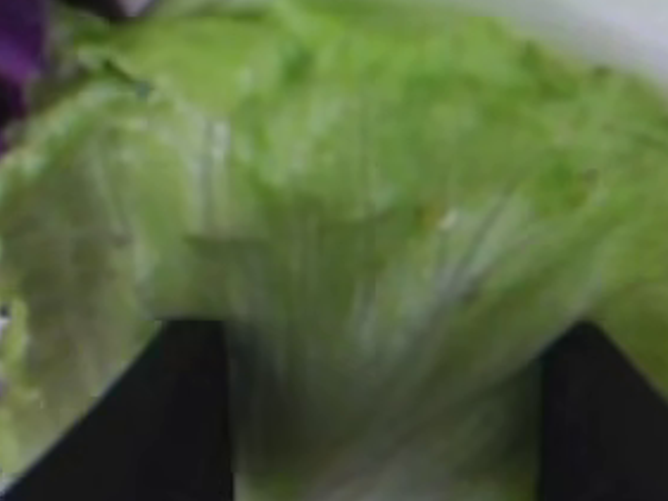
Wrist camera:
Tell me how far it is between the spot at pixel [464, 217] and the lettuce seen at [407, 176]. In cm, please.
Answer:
0.7
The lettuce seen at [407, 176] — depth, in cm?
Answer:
9.9
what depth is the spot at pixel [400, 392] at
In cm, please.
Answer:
11.2
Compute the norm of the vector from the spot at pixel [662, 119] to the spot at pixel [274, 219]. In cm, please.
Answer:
3.5
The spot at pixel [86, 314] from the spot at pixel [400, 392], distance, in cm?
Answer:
3.1
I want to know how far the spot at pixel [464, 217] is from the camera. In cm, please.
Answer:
10.1
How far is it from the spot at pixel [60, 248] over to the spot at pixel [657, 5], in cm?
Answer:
5.8
